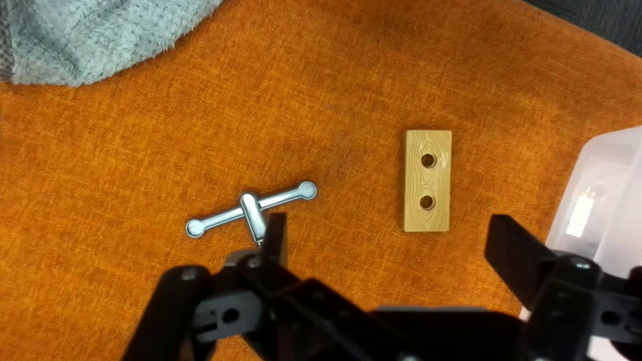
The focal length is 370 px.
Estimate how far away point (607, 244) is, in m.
0.23
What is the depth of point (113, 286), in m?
0.32
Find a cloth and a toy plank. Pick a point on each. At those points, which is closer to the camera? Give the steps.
Cloth: at (106, 40), depth ~ 28.1 cm
Toy plank: at (428, 181), depth ~ 31.4 cm
Depths: 28.1 < 31.4
Answer: cloth
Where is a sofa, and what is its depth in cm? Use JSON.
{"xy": [351, 115], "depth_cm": 32.0}
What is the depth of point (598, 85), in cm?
33.9
